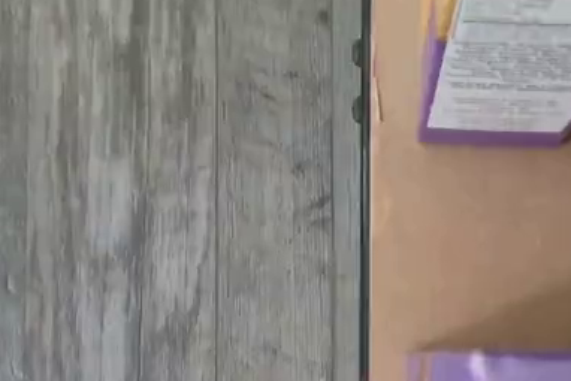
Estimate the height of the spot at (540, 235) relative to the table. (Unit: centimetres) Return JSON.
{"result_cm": 0.0}
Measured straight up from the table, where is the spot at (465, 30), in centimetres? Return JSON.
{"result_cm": 10.7}
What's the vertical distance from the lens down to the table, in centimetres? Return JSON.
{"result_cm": 29.9}
